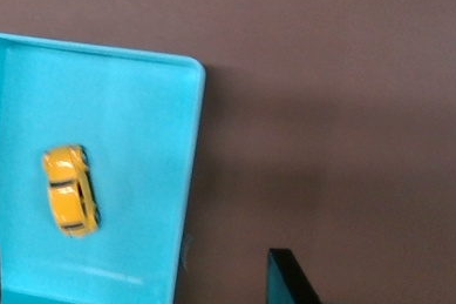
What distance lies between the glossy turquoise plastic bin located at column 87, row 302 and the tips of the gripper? about 432 millimeters
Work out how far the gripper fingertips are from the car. about 351 millimeters
